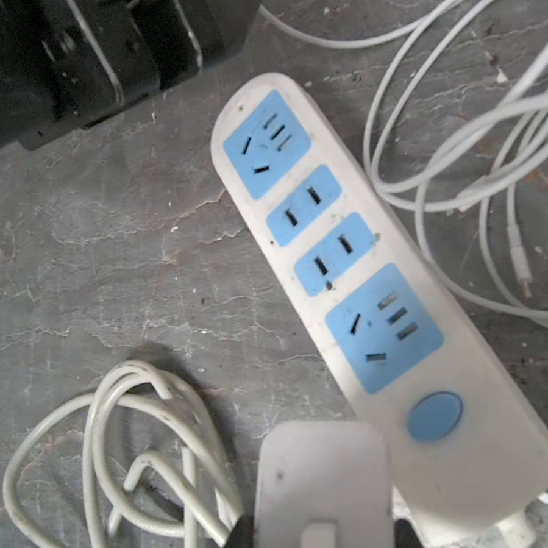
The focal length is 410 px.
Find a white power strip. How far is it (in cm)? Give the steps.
Position in the image: (362, 292)
Edge pixels: (230, 100), (507, 516)
Span in the image = sqrt((507 - 230)^2 + (516 - 100)^2) = 500 px
Real span ≈ 18.8 cm
Distance = focal length * real span / span in the image = 410 * 18.8 / 500 = 15.4 cm
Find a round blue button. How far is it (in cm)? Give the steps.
Position in the image: (435, 415)
Edge pixels: (412, 437), (458, 396)
Span in the image = sqrt((458 - 412)^2 + (437 - 396)^2) = 62 px
Real span ≈ 2.0 cm
Distance = focal length * real span / span in the image = 410 * 2.0 / 62 = 13.2 cm
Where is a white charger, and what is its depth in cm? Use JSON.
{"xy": [320, 475], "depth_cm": 8.7}
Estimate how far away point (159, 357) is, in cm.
22.9
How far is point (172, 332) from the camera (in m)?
0.227
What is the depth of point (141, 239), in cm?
24.1
